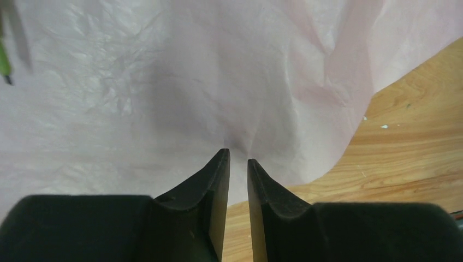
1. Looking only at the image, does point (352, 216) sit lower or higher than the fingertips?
Lower
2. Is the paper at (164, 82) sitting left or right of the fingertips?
left
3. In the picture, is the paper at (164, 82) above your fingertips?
Yes
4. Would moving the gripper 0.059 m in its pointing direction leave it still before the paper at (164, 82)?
No
